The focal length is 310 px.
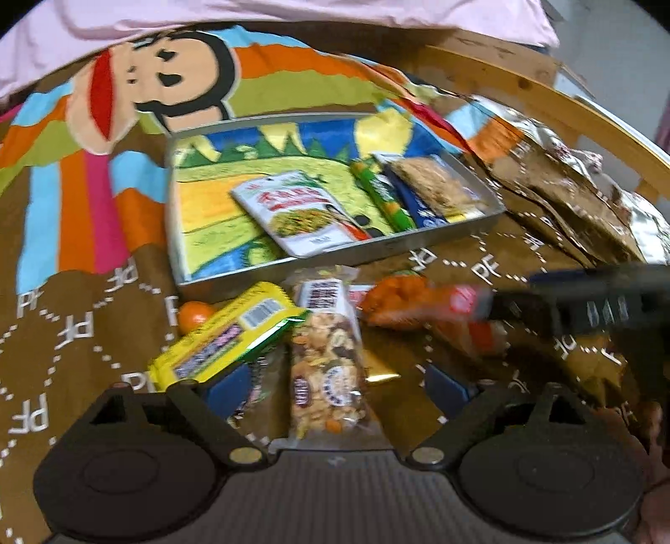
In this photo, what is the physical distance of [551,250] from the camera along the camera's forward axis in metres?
0.30

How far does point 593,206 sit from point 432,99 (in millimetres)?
373

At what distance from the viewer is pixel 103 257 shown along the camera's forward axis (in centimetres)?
22.5

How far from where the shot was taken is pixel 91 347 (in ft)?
0.53

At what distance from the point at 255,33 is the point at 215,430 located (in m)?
0.65

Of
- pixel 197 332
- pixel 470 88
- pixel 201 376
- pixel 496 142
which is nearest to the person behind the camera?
pixel 201 376

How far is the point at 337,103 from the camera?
0.46 meters

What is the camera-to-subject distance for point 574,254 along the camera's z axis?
28.6 centimetres

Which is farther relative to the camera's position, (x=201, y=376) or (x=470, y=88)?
(x=470, y=88)

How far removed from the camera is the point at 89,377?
147 mm

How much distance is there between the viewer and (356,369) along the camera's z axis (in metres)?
0.17

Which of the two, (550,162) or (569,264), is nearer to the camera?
(569,264)

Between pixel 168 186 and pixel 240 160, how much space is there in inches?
4.62

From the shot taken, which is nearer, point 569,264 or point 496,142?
point 569,264

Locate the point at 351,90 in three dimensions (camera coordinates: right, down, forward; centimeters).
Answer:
(2.5, -36.4, 47.9)

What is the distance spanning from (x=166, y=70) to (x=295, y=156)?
277 millimetres

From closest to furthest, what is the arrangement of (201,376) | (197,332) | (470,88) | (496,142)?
(201,376)
(197,332)
(496,142)
(470,88)

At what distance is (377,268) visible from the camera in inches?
11.24

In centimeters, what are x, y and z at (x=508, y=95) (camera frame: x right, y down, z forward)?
(34.8, -39.7, 46.7)

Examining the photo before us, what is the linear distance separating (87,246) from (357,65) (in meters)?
0.59

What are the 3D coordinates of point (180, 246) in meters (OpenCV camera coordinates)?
(-0.144, -0.040, 0.256)

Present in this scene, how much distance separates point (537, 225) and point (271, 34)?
1.923 feet

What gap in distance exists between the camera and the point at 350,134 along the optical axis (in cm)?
42.6
